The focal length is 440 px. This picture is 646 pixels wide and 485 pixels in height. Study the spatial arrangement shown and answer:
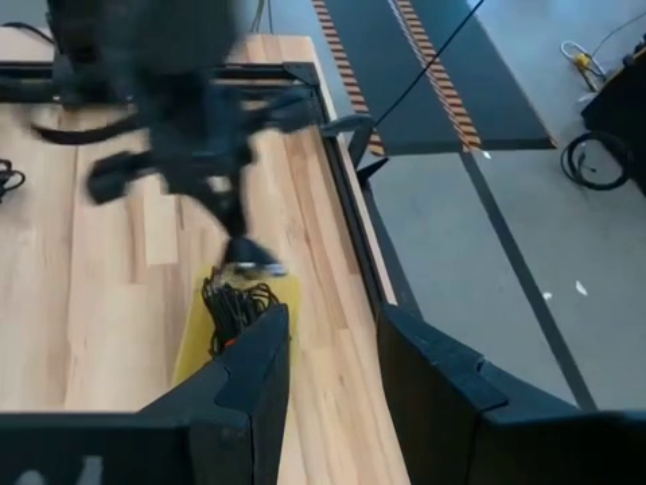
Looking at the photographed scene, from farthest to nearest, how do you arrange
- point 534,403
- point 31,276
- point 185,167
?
point 31,276 → point 185,167 → point 534,403

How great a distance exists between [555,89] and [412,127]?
1.099 metres

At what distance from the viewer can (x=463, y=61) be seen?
2.589 meters

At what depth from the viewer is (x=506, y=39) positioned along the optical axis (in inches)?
111.41

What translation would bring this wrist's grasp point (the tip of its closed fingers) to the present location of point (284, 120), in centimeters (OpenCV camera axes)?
(-3.2, -11.0, 21.6)

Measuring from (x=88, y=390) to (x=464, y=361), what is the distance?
52.1 centimetres

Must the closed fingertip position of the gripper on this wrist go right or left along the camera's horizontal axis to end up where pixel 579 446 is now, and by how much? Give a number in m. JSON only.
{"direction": "right", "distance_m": 0.021}

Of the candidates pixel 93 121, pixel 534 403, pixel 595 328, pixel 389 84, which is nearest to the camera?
pixel 534 403

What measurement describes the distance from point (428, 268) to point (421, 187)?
412 millimetres

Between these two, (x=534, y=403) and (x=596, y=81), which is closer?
(x=534, y=403)

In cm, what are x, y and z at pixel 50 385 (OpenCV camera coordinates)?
(-30.9, 16.2, 47.3)

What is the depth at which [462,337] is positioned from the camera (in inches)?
64.71

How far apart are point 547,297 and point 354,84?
1.337 metres

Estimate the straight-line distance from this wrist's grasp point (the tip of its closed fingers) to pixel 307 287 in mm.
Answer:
507

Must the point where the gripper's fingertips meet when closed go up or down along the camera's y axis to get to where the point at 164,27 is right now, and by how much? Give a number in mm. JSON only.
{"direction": "up", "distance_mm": 129}

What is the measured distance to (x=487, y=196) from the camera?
6.745 feet

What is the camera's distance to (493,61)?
2.662 metres

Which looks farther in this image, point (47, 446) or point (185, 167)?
point (185, 167)

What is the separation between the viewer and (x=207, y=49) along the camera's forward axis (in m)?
0.239

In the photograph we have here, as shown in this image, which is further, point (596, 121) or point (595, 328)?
point (596, 121)

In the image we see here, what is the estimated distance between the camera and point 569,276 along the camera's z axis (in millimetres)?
1918

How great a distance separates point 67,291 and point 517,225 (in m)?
1.893

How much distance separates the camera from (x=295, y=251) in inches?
25.17

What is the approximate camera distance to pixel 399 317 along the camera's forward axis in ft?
0.319

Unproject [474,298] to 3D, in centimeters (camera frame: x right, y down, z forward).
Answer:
(58.6, 21.8, 174.6)

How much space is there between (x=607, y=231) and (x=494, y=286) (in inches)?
29.73

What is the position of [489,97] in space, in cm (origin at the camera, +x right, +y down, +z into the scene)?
(90.9, -79.6, 246.6)
